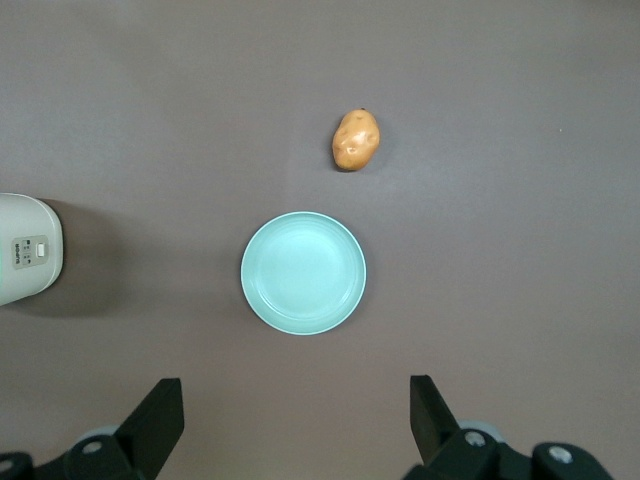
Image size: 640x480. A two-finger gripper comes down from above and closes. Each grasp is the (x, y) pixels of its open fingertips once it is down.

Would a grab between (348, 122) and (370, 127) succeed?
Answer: No

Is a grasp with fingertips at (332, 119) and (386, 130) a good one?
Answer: Yes

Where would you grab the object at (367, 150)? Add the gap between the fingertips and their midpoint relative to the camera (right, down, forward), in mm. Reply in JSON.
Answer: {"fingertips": [[331, 129], [380, 155]], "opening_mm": 86, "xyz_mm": [48, -152, 597]}

